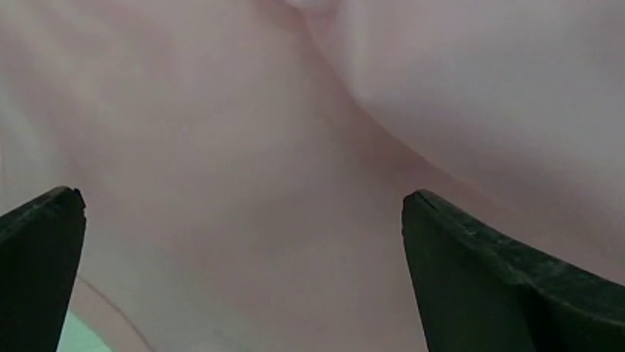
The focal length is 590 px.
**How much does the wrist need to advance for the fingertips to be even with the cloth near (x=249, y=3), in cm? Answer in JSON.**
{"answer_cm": 11.9}

